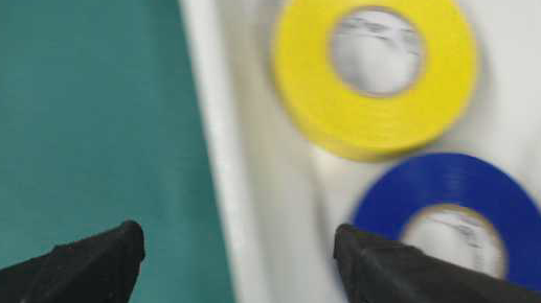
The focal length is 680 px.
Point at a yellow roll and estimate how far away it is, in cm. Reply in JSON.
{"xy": [374, 54], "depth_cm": 26.6}
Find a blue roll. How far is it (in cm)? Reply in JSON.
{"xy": [458, 216], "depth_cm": 25.1}
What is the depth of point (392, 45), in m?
0.264
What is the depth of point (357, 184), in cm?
25.7
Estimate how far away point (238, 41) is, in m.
0.257
